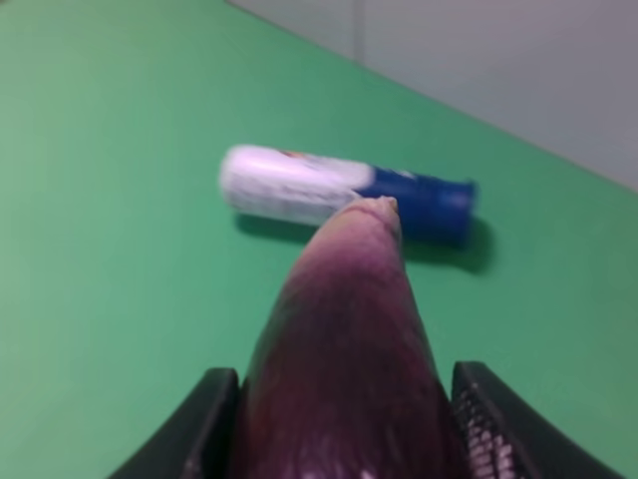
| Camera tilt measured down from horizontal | 54° |
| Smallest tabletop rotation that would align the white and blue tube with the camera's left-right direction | 9° |
